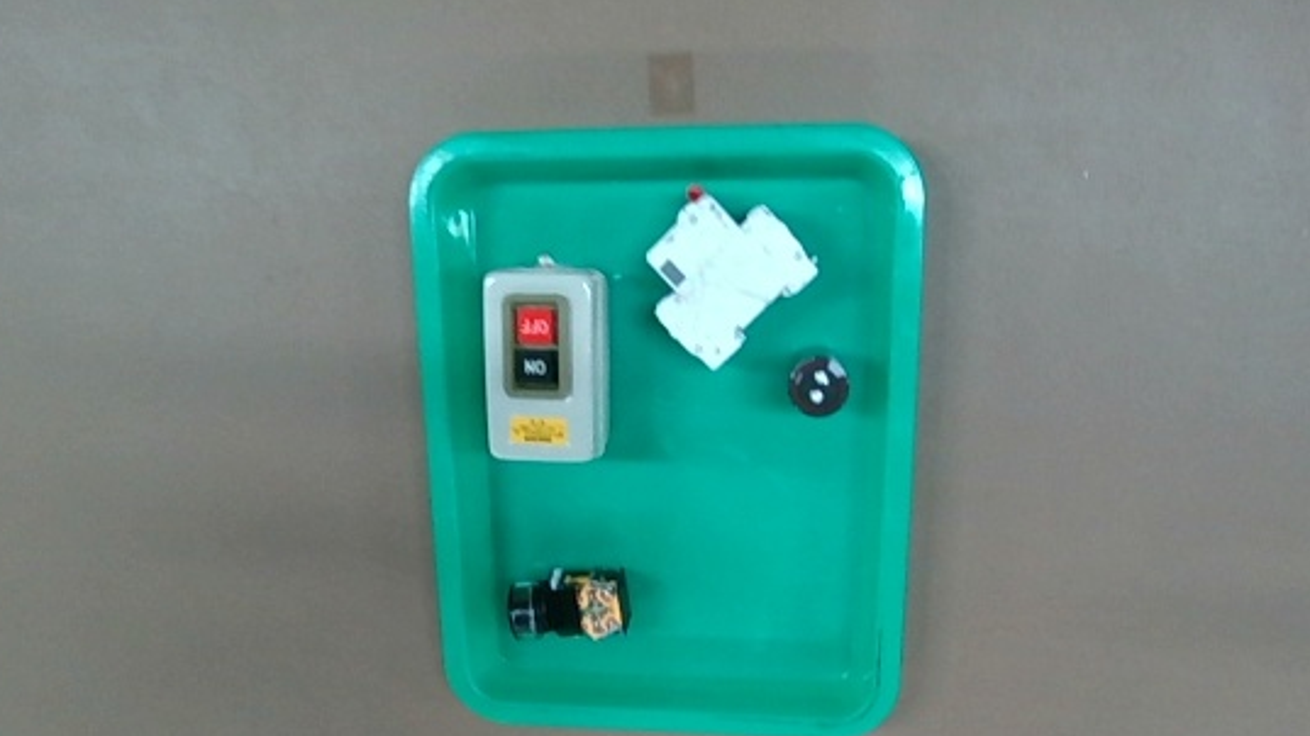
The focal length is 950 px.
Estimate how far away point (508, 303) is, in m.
0.47
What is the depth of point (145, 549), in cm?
59.8
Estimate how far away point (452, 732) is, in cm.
60.5
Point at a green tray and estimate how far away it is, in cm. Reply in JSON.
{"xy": [864, 639], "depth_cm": 54.2}
